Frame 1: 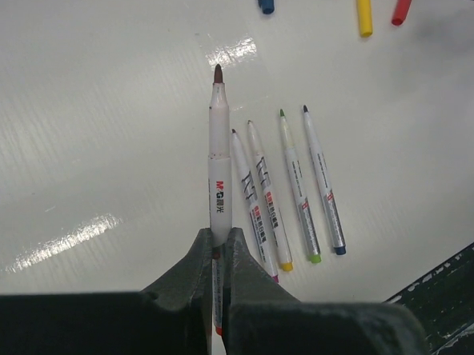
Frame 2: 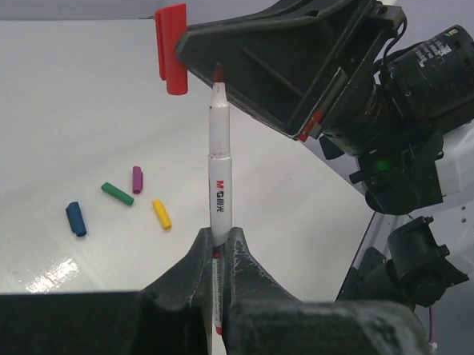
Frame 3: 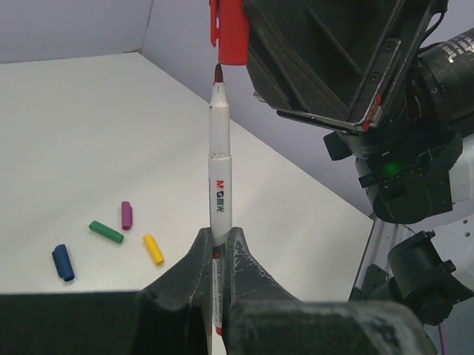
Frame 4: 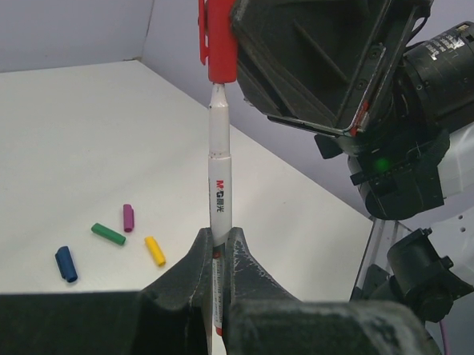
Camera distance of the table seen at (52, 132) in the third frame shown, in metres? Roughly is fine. That's 0.48 m.
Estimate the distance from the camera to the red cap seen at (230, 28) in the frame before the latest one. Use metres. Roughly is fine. I'd say 0.11 m.
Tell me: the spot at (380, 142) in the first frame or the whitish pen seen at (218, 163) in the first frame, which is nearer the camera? It looks like the whitish pen seen at (218, 163) in the first frame is nearer.
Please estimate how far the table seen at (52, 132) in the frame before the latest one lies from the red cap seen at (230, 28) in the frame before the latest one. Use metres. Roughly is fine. Approximately 0.47 m.
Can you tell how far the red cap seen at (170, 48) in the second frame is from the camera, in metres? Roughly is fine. About 0.15 m.
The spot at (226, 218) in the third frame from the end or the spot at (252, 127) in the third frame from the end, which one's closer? Going with the spot at (226, 218) in the third frame from the end.
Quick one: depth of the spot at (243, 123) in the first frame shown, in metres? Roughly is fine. It's 0.27 m away.
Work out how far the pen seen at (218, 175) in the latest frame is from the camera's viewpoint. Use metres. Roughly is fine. Estimated at 0.13 m.
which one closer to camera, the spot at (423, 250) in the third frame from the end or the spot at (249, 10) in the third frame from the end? That's the spot at (423, 250) in the third frame from the end.
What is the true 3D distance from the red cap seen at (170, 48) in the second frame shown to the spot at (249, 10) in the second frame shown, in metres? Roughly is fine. The distance is about 0.63 m.
